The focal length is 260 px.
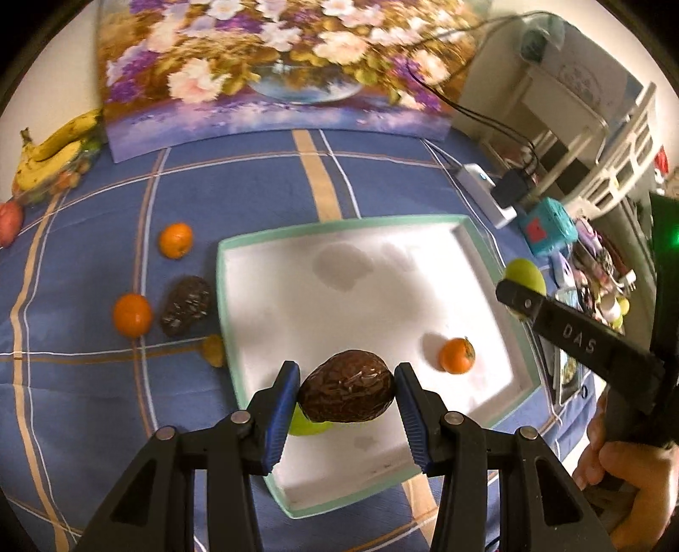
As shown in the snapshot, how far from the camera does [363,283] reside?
0.25 meters

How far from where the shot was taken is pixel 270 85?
0.26 meters

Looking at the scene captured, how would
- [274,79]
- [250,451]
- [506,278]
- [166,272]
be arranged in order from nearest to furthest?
1. [250,451]
2. [506,278]
3. [166,272]
4. [274,79]

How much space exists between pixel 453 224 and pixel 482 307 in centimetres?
10.9

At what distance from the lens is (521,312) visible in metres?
0.14

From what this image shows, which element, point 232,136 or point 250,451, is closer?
point 250,451

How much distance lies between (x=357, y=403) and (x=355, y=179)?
27.8 cm

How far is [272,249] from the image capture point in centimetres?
23.4

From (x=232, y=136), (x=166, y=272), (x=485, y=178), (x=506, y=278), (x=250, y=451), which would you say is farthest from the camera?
(x=485, y=178)

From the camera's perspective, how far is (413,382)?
0.308 ft

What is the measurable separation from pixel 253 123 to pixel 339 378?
367 millimetres

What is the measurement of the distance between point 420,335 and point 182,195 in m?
0.30

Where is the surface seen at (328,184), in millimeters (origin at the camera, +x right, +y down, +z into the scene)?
(-18, -135, 287)

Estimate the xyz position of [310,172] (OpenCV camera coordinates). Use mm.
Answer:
(-40, -154, 290)

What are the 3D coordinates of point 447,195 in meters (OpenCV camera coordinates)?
(0.155, -0.153, 0.345)

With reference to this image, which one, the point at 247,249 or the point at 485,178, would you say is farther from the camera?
the point at 485,178

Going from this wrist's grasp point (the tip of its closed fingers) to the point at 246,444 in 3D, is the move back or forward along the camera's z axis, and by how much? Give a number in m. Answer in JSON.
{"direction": "back", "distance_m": 0.066}

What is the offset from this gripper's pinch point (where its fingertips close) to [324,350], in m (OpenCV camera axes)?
(-0.015, 0.009, 0.086)

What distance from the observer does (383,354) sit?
227mm

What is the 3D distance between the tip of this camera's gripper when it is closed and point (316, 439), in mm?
97

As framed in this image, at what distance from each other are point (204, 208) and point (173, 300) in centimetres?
11.7

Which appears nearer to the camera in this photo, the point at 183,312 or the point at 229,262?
the point at 183,312

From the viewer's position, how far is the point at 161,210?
0.23 m

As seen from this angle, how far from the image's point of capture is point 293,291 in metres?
0.23

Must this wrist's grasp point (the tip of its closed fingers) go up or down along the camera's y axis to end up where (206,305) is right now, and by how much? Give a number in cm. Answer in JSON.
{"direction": "up", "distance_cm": 2.9}

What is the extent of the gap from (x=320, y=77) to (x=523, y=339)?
0.43m

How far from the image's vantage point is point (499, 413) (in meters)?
0.22
